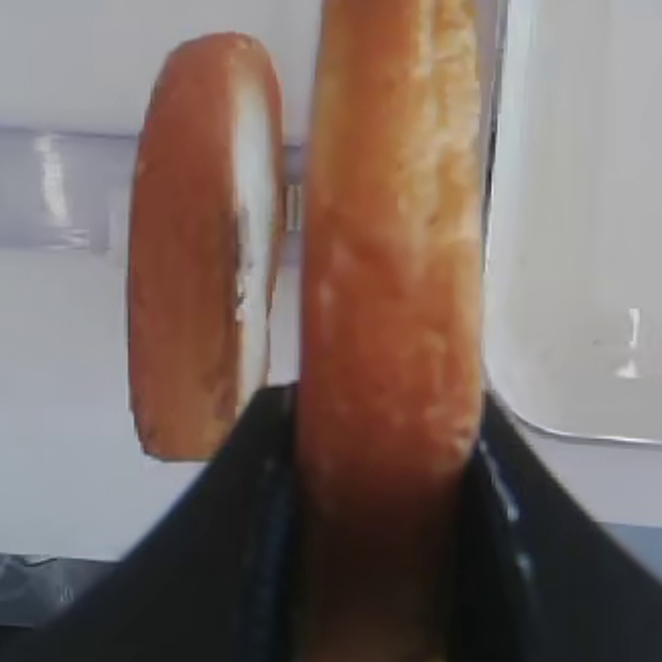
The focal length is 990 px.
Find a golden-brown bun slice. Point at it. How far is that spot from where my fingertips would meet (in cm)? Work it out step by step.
Where the fingertips would meet: at (376, 428), depth ≈ 12.1 cm
Golden-brown bun slice: at (390, 396), depth ≈ 9.3 cm
Forward = object depth - fingertip depth = 9.3 - 12.1 = -2.8 cm
Right of the fingertips ≈ 0.1 cm
Down from the fingertips ≈ -0.9 cm
Total distance = √(forward² + right² + down²) = √((-2.8)² + 0.1² + (-0.9)²) = 2.9 cm
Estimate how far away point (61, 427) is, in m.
0.291
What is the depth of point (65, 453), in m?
0.292
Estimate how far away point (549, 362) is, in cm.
27.9
